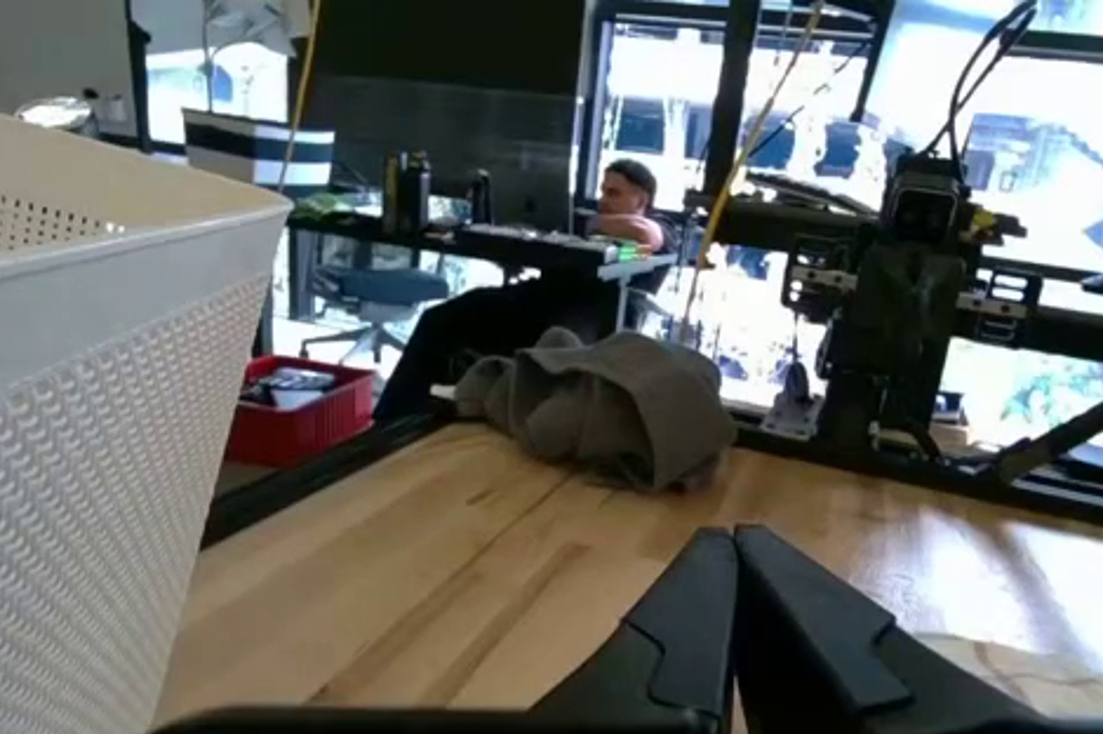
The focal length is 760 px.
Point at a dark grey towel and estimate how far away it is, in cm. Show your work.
Pixel: (612, 408)
Edges: (581, 463), (618, 334)
Size in the image = √((618 − 581)² + (463 − 334)²) = 134 px
Actual size ≈ 11.6 cm
Depth = focal length × actual size / size in the image = 760 × 11.6 / 134 = 65.8 cm
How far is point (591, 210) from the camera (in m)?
2.905
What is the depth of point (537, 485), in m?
0.619
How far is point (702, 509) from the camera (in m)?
0.617
